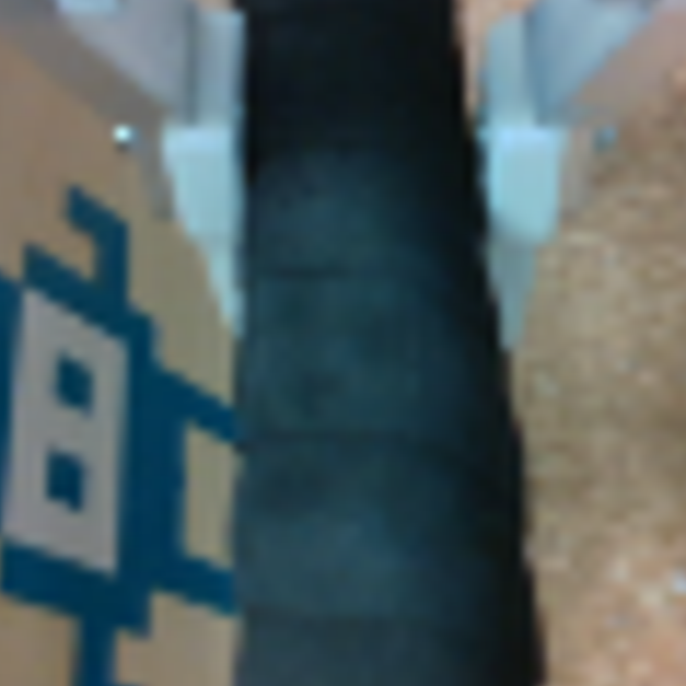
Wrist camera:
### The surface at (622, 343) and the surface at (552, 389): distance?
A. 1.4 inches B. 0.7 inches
B.

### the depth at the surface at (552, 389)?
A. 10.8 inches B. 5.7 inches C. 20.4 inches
A.

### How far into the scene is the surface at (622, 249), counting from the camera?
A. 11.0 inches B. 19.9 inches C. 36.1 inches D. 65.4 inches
A.

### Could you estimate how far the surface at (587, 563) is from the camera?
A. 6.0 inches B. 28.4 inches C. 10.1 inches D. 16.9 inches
C.

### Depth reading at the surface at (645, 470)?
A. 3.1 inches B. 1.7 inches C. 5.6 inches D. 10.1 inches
D.

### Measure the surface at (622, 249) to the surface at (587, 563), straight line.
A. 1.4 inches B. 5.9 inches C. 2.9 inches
C.

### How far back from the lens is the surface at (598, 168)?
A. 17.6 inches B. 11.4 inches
B.

